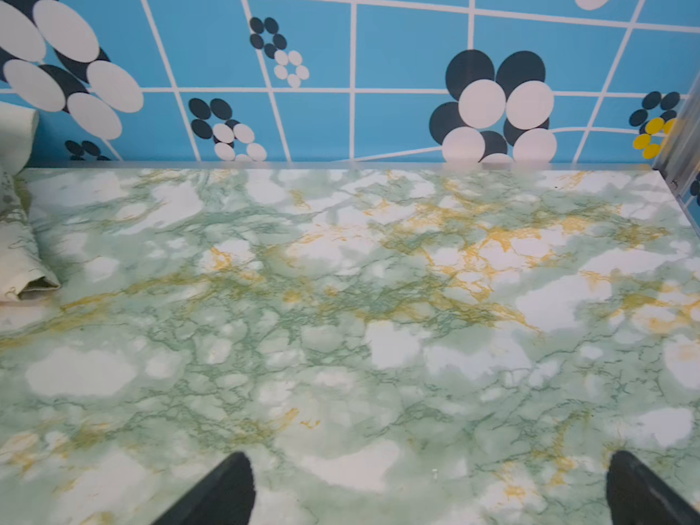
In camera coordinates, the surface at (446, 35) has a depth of 365 mm.
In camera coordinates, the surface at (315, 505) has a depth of 240 mm.
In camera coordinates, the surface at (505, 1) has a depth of 332 mm.
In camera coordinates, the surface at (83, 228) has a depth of 445 mm.
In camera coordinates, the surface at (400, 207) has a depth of 394 mm.
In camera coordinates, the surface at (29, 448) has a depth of 303 mm.
